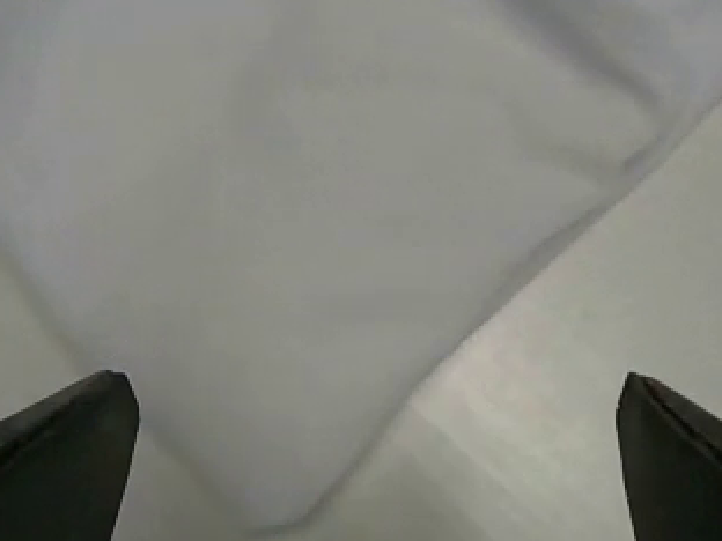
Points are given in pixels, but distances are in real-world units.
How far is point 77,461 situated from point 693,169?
0.704 ft

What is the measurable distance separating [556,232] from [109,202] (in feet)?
0.442

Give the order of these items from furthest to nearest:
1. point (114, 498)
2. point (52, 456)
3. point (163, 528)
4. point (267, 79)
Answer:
point (267, 79), point (163, 528), point (114, 498), point (52, 456)

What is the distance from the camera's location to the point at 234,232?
274 millimetres

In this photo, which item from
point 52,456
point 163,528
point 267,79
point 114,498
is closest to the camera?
point 52,456

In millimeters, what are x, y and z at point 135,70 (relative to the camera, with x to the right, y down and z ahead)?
(-69, -61, 284)

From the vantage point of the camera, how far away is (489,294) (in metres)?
0.270

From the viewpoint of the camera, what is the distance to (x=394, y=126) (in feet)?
0.919

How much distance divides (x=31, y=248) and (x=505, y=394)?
0.481 ft

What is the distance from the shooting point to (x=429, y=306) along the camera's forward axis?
27.0 centimetres

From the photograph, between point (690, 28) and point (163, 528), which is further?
point (690, 28)

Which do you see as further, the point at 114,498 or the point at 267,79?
the point at 267,79

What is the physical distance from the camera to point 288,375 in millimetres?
266

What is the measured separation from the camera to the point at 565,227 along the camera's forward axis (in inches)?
10.78

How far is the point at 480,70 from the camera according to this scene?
0.930ft

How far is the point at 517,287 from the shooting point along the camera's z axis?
0.887 feet

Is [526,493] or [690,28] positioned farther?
[690,28]

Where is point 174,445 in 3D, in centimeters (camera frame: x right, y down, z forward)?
(-5.3, 5.0, 26.3)

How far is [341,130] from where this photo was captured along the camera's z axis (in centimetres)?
28.0

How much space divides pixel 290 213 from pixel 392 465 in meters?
0.081

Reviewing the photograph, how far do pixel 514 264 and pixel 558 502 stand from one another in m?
0.071

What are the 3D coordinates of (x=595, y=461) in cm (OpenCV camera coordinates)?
(6.9, 5.6, 26.1)

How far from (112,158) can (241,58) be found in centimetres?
5.0
